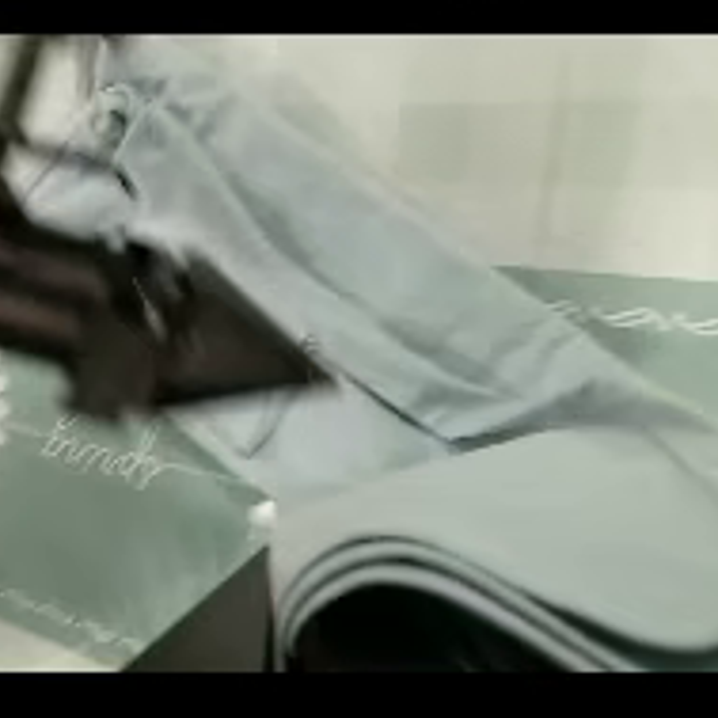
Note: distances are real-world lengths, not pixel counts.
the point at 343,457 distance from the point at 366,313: 3.0 inches
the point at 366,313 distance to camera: 18.1 inches
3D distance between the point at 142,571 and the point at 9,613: 4.8 inches
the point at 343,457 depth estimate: 18.1 inches
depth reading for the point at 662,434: 15.6 inches
